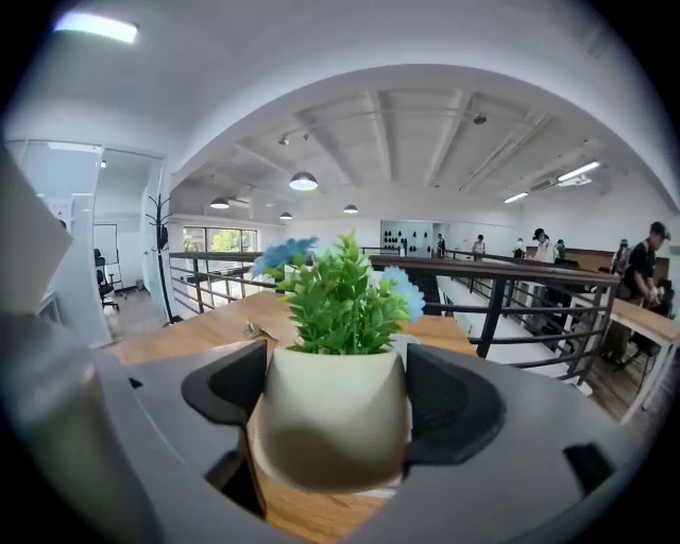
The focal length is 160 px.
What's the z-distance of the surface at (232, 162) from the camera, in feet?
12.4

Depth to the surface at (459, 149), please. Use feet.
10.1

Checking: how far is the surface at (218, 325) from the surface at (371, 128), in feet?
15.2

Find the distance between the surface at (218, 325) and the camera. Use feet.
1.7

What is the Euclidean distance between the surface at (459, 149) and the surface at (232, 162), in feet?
21.0

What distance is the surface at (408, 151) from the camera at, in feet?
12.9

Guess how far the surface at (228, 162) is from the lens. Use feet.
12.2

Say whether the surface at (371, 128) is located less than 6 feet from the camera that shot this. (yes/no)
no

